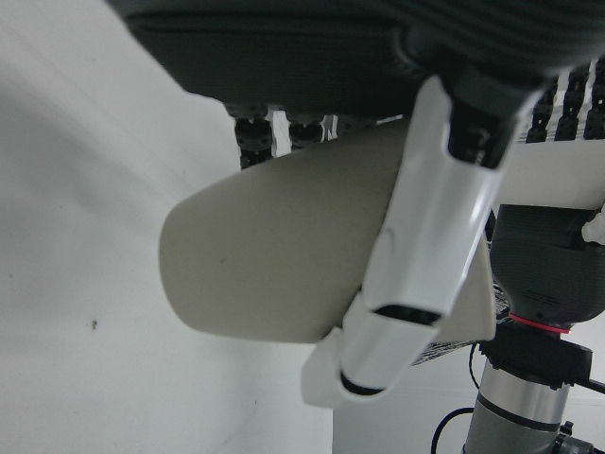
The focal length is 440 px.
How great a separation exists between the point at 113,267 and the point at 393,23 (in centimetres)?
33.6

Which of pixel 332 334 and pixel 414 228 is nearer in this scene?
pixel 414 228

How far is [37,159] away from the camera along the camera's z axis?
0.932 ft

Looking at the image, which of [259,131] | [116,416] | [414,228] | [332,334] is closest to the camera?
[414,228]

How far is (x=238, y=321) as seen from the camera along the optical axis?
0.129 metres

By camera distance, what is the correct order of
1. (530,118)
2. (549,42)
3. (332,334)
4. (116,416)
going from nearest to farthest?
(549,42), (332,334), (530,118), (116,416)

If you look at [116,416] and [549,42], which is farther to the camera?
[116,416]

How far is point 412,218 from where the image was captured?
0.082m

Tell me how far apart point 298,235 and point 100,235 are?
271 mm

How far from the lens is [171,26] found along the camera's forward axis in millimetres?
73

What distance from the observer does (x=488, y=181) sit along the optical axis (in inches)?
3.00

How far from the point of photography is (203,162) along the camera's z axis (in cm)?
50.3

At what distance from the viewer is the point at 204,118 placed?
509 millimetres

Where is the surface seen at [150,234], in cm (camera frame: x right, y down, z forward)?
(-14.0, 0.8, 40.0)

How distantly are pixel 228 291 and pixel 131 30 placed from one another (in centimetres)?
7.4

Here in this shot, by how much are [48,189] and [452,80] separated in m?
0.294

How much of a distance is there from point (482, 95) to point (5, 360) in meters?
0.297

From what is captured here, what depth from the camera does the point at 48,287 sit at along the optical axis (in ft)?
0.951

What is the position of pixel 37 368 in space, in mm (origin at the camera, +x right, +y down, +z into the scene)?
(-171, 92, 280)

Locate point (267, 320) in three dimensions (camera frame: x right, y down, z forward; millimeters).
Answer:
(-10, 27, 124)

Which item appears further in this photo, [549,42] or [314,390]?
[314,390]

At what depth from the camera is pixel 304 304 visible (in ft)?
0.383

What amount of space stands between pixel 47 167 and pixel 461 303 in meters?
0.284
